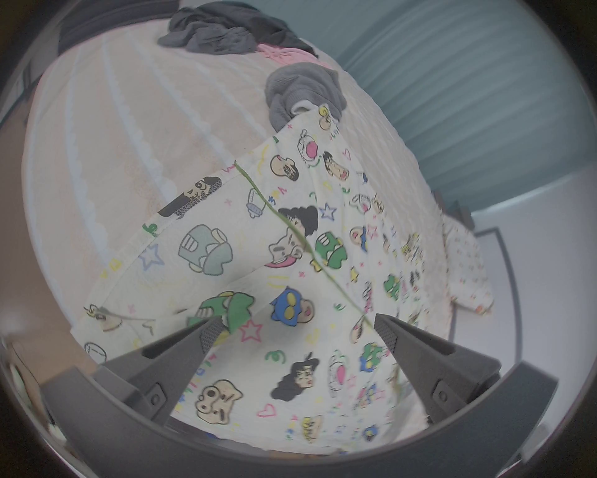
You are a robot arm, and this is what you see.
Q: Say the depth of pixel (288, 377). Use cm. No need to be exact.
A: 14cm
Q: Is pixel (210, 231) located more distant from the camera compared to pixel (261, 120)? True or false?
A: False
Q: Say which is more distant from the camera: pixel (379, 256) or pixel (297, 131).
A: Pixel (379, 256)
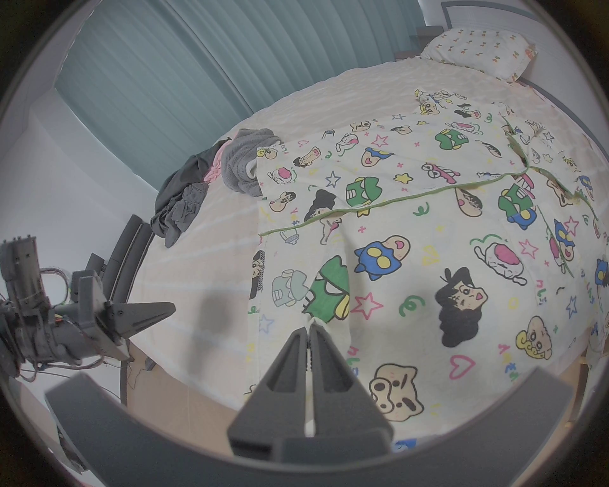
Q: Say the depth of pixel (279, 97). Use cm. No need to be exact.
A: 108cm
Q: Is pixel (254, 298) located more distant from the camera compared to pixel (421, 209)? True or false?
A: True
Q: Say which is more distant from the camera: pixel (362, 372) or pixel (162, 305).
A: Pixel (162, 305)
